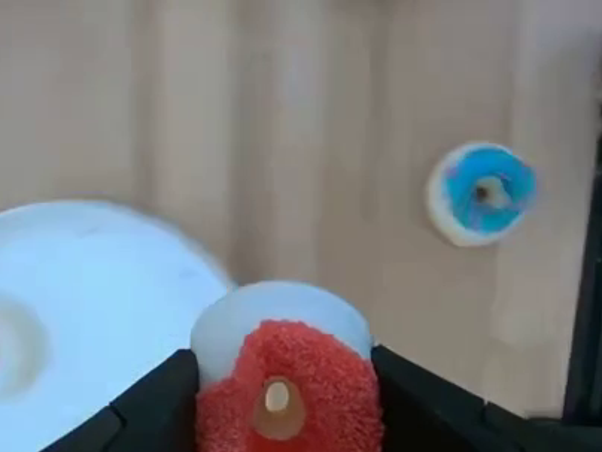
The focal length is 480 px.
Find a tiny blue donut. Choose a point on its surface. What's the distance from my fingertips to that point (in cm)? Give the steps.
Where the fingertips would meet: pixel (274, 357), depth ≈ 11.0 cm
Tiny blue donut: pixel (483, 184), depth ≈ 23.0 cm
Ahead = object depth − fingertip depth = 23.0 − 11.0 = 12.0 cm
Right of the fingertips ≈ 11.1 cm
Down from the fingertips ≈ -6.2 cm
Straight-line distance = √(ahead² + right² + down²) = √(12.0² + 11.1² + (-6.2)²) = 17.5 cm
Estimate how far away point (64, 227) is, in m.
0.242
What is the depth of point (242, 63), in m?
0.239
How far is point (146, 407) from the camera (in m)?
0.074
